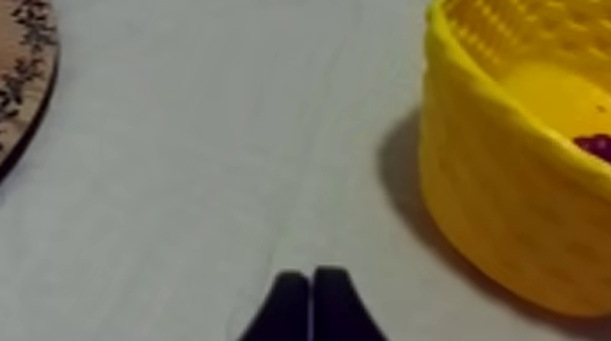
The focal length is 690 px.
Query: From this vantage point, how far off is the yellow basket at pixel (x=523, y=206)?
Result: about 276 mm
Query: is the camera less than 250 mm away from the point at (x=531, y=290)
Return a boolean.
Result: false
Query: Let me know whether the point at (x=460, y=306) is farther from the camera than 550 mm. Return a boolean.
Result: false
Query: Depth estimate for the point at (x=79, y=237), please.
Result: about 306 mm
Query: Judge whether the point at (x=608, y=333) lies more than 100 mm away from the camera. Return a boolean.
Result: true
